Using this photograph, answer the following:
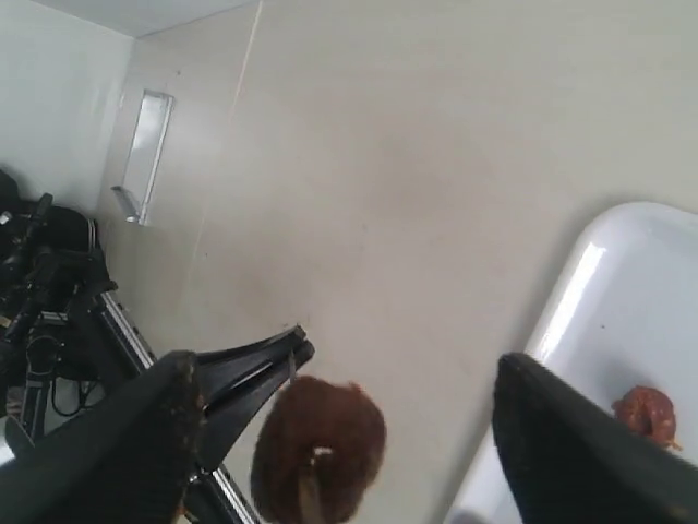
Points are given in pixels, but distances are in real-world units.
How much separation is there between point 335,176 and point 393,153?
0.299 feet

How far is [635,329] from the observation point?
0.818 feet

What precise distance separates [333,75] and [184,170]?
1.801 feet

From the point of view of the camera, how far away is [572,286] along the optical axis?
0.273m

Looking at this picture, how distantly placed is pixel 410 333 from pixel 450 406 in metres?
0.063

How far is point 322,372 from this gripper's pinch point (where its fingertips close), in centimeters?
36.8

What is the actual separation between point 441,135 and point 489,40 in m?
0.072

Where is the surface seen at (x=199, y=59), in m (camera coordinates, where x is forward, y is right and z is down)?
(1.104, -0.302, -0.368)

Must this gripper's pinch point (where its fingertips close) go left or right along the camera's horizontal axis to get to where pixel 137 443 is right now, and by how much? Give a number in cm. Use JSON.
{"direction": "left", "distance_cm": 3.3}

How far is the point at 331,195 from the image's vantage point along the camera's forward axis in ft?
1.728

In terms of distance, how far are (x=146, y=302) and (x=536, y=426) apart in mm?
1119

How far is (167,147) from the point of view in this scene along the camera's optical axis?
1.210 meters

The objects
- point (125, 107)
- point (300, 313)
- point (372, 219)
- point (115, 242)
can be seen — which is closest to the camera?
point (372, 219)

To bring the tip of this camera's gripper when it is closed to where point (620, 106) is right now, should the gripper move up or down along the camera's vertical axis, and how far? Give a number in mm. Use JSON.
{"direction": "up", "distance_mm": 101}

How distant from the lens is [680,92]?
258 mm

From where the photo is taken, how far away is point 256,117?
2.440 ft

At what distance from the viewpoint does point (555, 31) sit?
1.086 ft

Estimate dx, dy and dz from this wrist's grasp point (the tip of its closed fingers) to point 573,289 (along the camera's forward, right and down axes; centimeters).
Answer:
(15.3, 11.5, -0.7)

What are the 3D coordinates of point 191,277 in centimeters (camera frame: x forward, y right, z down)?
(86.9, -25.1, 6.1)

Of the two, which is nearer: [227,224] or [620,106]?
[620,106]

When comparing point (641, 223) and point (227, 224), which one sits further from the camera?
point (227, 224)

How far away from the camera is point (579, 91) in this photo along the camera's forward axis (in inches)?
12.07

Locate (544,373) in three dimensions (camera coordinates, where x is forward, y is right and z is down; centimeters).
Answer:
(10.5, 3.8, 2.6)

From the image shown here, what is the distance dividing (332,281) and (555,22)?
0.274m

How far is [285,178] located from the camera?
2.055ft

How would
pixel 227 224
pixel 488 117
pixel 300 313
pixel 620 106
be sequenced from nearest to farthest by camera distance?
pixel 620 106 < pixel 488 117 < pixel 300 313 < pixel 227 224

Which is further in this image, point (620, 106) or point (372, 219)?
point (372, 219)
